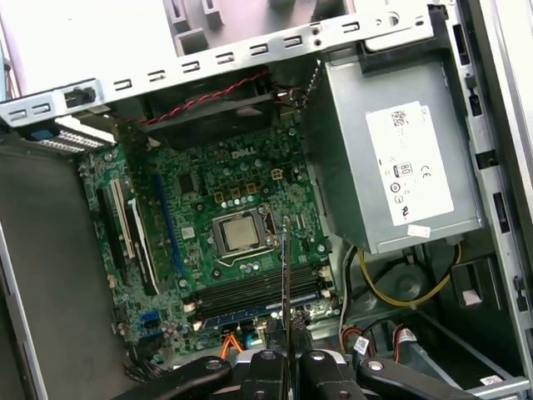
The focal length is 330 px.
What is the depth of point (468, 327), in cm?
29.2
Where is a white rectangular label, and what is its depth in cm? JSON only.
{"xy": [402, 131], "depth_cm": 22.0}
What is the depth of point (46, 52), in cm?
37.1
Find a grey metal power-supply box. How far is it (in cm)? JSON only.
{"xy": [393, 158], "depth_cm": 22.1}
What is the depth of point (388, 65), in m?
0.22
